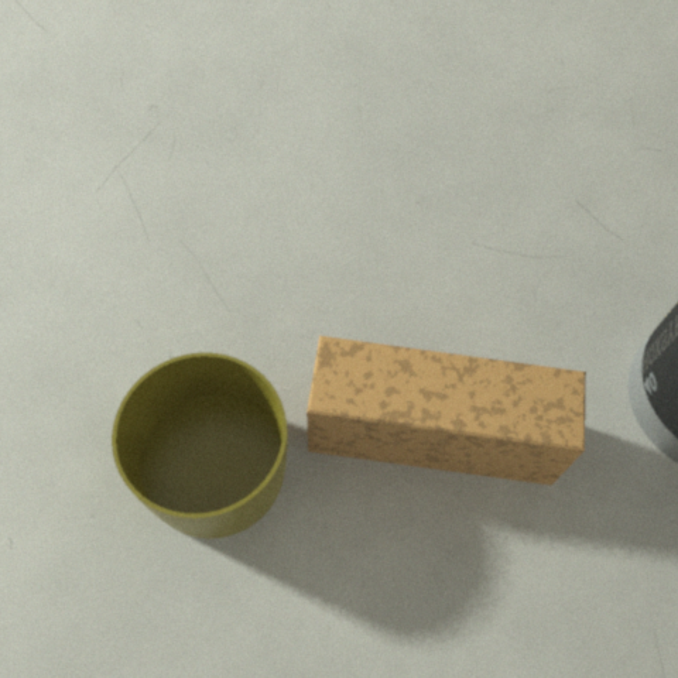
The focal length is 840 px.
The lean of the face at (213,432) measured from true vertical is 90 degrees.
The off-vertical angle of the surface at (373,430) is 0 degrees.
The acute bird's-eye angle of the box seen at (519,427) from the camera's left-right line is 8 degrees.
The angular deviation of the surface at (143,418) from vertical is 3 degrees.
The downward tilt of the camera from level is 65 degrees.
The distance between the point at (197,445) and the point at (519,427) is 109 millimetres.
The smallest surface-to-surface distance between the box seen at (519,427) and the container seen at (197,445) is 7 millimetres.
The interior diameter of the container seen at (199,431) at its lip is 51 millimetres.
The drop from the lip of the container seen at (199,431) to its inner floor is 31 millimetres.
